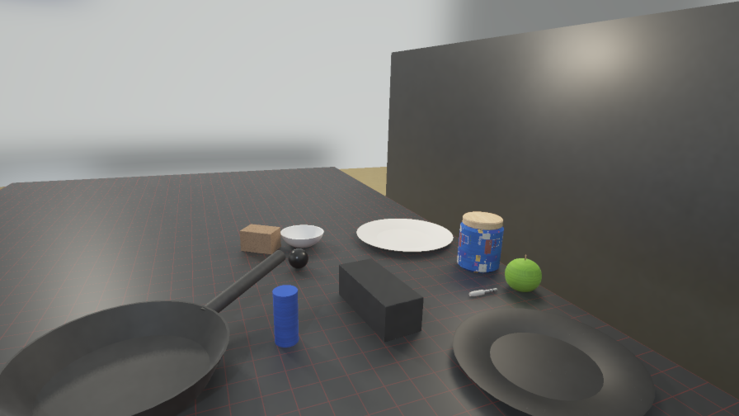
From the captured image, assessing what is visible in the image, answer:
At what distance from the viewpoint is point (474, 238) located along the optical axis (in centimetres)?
81.2

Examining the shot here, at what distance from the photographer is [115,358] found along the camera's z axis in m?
0.541

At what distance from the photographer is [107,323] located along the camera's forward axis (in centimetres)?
57.5

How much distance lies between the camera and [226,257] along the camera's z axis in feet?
2.864

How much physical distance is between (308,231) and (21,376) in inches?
23.41

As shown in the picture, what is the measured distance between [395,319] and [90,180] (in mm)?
1427

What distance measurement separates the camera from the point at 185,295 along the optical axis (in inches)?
28.19

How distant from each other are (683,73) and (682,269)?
0.374m

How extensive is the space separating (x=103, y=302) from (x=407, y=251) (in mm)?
567

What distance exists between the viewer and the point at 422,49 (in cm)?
161.9

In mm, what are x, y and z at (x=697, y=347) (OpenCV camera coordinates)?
(630, 269, 794)

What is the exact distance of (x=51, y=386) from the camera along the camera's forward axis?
48.9 cm

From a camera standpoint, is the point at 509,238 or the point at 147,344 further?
the point at 509,238

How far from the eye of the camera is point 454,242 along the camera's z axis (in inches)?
39.30

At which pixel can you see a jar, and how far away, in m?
(480, 242), 0.809 m

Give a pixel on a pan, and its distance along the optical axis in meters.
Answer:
(124, 358), 0.542 meters

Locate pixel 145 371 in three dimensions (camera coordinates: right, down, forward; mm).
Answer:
(-281, 205, 518)

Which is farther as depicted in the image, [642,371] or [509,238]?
[509,238]

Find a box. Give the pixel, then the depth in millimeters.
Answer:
(260, 238), 891 millimeters

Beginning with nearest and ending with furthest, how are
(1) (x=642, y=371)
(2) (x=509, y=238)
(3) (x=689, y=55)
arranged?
(1) (x=642, y=371), (3) (x=689, y=55), (2) (x=509, y=238)
